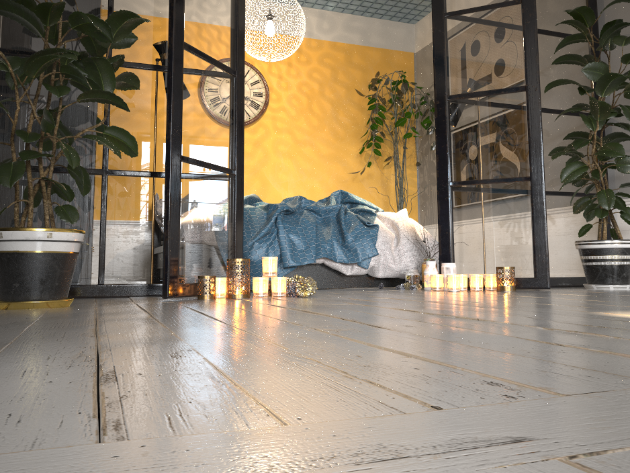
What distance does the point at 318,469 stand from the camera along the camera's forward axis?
42 centimetres

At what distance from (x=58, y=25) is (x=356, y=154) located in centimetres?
427

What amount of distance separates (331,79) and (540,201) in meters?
3.51

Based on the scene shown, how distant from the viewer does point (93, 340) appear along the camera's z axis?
1.21m

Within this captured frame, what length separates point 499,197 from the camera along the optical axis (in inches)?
141

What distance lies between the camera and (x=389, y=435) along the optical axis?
1.66 feet

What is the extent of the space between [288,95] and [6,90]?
363 cm

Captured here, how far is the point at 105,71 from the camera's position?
8.66 ft

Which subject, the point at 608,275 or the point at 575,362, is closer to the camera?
the point at 575,362

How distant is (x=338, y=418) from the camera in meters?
0.57

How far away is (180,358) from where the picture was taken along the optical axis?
0.95 m

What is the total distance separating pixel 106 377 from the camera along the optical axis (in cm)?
79

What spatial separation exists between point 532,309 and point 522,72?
81.5 inches

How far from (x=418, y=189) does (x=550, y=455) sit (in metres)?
5.98

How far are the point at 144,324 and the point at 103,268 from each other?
5.25ft

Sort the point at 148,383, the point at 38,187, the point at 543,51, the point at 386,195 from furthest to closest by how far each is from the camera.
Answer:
the point at 386,195 > the point at 543,51 > the point at 38,187 > the point at 148,383

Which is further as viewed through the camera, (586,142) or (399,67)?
(399,67)

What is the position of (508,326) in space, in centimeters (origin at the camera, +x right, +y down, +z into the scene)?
(46, 21, 142)

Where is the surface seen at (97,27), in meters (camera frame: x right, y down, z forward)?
(-0.86, -0.82, 2.31)

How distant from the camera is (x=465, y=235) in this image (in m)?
3.65

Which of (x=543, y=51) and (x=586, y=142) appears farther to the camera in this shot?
(x=543, y=51)

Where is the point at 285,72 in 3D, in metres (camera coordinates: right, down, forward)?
(-0.31, -1.74, 6.23)

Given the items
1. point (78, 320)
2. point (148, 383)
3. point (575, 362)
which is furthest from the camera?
point (78, 320)
